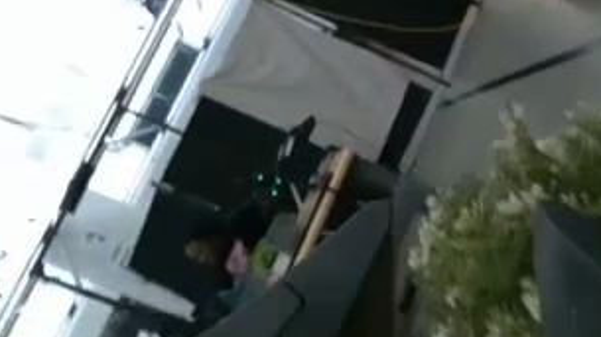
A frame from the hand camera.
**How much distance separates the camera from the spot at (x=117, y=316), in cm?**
422.0 cm

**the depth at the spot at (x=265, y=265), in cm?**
289.6 cm

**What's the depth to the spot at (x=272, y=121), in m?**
4.986 m

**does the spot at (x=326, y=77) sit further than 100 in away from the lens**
Yes

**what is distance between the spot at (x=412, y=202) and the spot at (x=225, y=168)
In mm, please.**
2158 mm

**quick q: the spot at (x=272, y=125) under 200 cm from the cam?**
No

